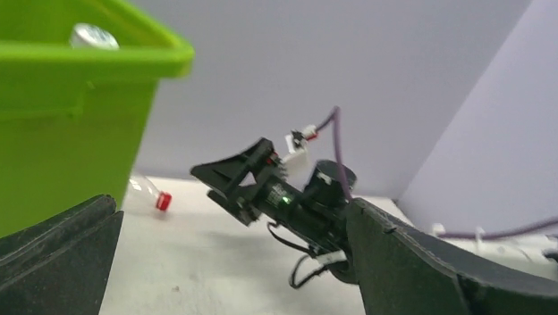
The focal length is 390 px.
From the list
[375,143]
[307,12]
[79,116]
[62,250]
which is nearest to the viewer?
[62,250]

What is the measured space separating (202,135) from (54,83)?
559 millimetres

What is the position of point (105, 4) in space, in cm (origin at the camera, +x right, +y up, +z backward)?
(-17.3, 15.3, -37.2)

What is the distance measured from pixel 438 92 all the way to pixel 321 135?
1.003 ft

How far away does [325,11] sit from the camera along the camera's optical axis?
72.6 cm

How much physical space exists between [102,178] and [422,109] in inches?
32.48

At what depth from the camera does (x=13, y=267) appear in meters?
0.08

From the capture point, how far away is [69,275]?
10.3 centimetres

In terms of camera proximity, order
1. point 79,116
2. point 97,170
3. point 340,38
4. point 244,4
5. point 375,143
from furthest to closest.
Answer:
point 375,143
point 340,38
point 244,4
point 97,170
point 79,116

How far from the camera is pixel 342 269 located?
1.593 ft

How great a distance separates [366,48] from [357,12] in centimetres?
8.1

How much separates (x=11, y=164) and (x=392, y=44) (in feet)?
2.47

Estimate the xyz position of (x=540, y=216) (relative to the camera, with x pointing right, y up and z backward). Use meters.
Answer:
(0.529, -0.120, -0.829)

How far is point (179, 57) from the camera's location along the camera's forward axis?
0.29 m

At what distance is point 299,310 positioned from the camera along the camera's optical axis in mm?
629

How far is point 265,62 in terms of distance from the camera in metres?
0.74

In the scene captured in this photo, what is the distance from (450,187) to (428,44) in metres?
0.37

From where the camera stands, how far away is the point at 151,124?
0.72m

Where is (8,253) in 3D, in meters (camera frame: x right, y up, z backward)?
(-0.062, -0.022, -0.082)

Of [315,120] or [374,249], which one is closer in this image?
[374,249]

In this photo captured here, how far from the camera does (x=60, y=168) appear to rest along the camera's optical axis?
0.28m

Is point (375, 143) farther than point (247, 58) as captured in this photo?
Yes

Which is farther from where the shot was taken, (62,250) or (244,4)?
(244,4)
